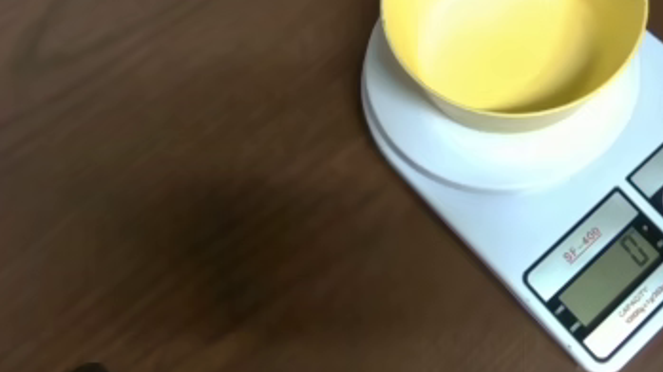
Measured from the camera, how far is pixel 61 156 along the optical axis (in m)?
0.394

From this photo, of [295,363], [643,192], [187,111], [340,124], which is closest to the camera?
[643,192]

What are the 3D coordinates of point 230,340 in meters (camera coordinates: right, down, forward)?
(-0.051, 0.080, 0.330)

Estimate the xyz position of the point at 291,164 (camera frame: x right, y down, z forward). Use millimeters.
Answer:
(-21, -12, 357)

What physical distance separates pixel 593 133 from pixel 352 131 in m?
0.134

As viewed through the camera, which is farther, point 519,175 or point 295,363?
point 295,363

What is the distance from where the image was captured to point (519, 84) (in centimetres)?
30.2

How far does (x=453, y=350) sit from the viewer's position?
301mm

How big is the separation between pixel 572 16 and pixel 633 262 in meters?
0.129

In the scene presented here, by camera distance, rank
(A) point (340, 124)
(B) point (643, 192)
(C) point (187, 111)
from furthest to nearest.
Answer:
(C) point (187, 111)
(A) point (340, 124)
(B) point (643, 192)

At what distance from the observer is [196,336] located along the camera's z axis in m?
0.335

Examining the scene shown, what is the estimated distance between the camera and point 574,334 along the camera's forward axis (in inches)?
10.78

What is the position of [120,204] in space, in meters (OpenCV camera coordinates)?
(-0.118, 0.010, 0.373)

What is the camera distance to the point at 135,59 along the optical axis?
408 mm

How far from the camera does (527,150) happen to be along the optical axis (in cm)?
29.0

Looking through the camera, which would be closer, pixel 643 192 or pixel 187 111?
pixel 643 192

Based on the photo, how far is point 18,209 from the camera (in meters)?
0.388

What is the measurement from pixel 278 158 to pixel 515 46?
0.146 metres

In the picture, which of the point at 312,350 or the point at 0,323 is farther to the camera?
the point at 0,323

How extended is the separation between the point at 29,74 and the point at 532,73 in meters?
0.315

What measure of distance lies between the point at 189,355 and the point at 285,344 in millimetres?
51

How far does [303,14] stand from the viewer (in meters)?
0.393

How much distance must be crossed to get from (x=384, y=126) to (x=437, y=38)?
0.175 ft
